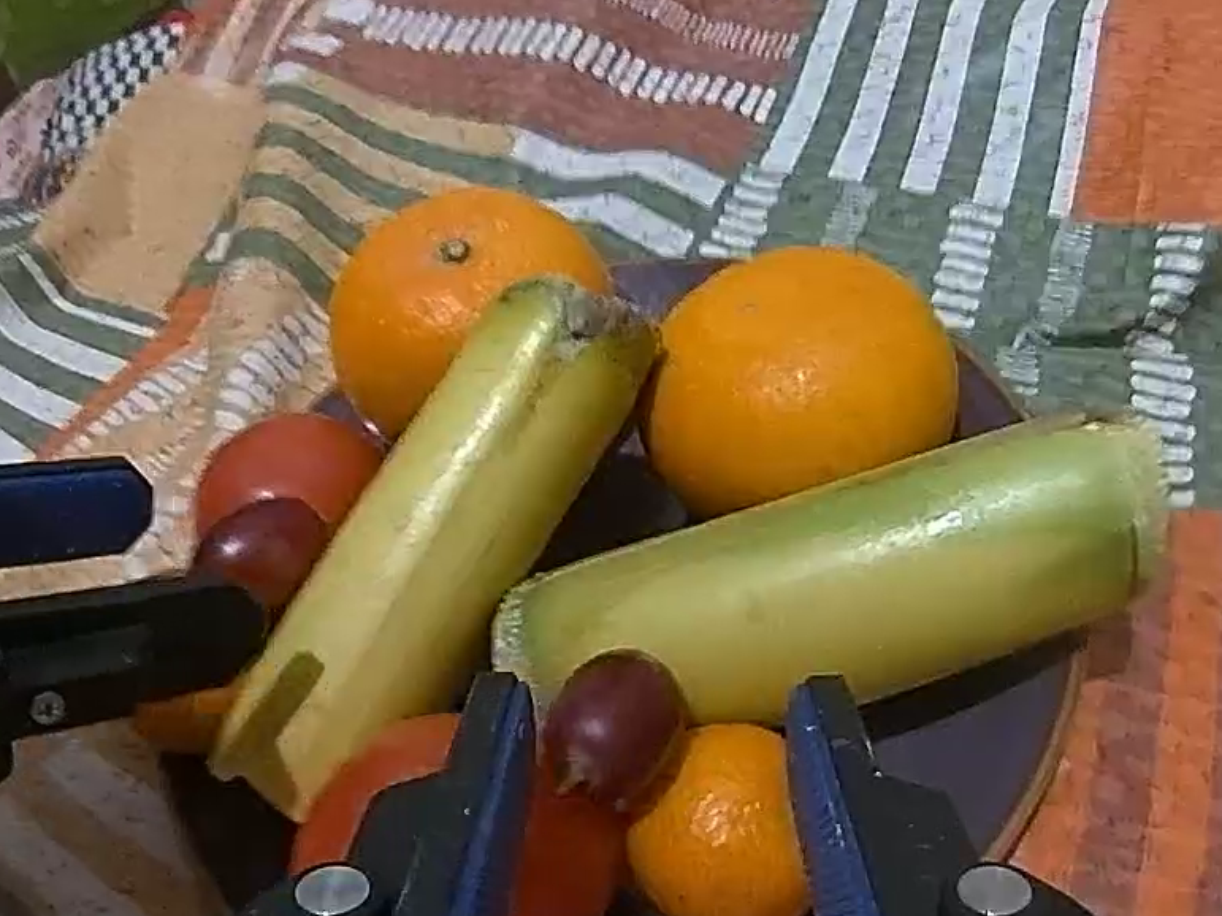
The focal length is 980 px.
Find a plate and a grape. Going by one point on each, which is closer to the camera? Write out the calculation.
Plate: at (959, 737), depth ~ 15.6 cm
Grape: at (612, 718), depth ~ 13.2 cm
Depths: 13.2 < 15.6
Closer to the camera: grape
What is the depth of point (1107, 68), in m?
0.28
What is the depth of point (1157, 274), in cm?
24.5
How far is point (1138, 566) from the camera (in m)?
0.14
